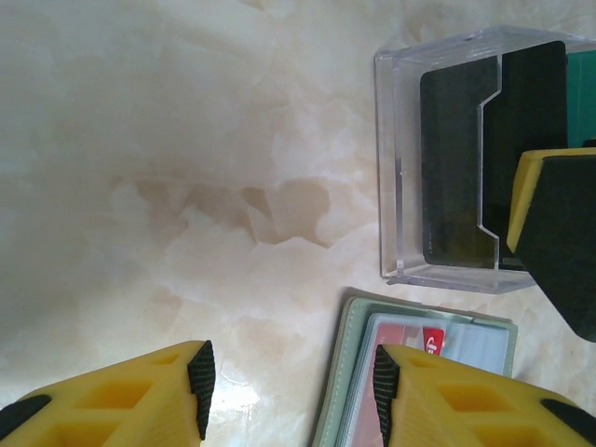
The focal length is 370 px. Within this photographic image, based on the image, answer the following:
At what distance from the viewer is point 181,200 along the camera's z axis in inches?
4.81

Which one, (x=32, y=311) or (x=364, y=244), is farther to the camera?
(x=364, y=244)

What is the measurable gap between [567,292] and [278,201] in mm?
100

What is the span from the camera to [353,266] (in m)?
0.17

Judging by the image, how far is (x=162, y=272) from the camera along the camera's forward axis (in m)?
0.12

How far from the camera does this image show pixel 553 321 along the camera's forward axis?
0.929 feet

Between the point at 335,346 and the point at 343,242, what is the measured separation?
0.152ft

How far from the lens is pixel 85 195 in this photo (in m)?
0.11

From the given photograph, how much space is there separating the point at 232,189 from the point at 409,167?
0.309ft

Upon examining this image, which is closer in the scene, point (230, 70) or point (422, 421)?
point (422, 421)

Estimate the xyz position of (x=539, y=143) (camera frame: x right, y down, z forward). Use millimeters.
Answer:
(96, -32, 141)

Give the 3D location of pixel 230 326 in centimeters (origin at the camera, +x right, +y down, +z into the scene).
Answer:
(-2.3, 3.7, 13.5)

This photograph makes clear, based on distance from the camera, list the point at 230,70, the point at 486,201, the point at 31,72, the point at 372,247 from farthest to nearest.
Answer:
the point at 372,247, the point at 486,201, the point at 230,70, the point at 31,72

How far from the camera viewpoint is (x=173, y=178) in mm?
120

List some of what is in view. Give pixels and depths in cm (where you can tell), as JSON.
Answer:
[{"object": "clear box", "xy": [400, 168]}, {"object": "card holder", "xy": [340, 372], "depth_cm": 16.2}]

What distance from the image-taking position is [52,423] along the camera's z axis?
0.184ft

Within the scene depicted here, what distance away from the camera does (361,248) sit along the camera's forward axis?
0.17m

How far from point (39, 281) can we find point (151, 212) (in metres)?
0.04
